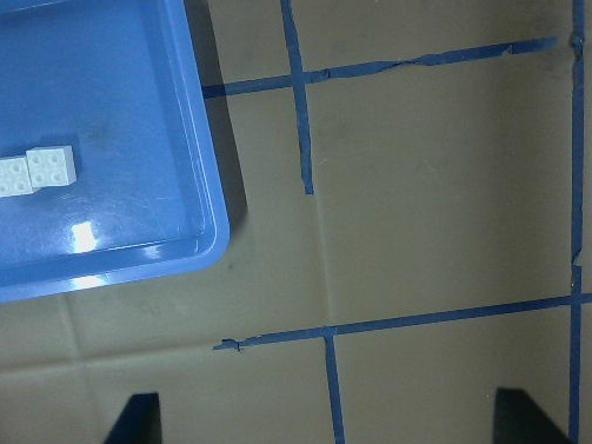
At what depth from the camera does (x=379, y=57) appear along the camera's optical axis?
1.492 ft

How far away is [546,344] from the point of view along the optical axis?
53.9 centimetres

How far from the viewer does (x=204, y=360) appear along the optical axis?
1.760ft

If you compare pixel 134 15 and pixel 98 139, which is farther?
pixel 98 139

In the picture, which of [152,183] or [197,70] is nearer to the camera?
[197,70]

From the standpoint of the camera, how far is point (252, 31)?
446mm

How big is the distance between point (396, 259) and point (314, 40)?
20.9cm

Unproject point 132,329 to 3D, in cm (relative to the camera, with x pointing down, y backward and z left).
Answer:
(10.3, -52.5, 15.7)

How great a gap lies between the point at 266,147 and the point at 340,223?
0.10 meters

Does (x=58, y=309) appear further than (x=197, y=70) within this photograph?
Yes

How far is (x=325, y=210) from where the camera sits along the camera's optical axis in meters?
0.49

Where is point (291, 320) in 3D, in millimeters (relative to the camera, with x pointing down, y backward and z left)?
(94, -525, 5)

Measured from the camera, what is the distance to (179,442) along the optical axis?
0.56 m

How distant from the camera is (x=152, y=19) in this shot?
0.44 metres

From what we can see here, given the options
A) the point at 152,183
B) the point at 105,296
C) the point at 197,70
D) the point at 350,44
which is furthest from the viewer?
the point at 105,296

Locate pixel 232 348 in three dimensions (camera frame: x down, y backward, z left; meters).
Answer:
(0.122, -0.533, 0.062)

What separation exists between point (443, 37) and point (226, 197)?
0.23 metres

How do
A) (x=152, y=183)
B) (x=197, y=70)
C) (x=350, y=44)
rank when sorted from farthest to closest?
(x=152, y=183) > (x=350, y=44) > (x=197, y=70)

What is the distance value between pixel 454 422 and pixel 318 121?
335 millimetres

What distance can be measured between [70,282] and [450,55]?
1.245 feet

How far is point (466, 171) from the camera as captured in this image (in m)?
0.49

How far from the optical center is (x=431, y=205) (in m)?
0.49

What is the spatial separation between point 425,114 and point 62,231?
1.112ft
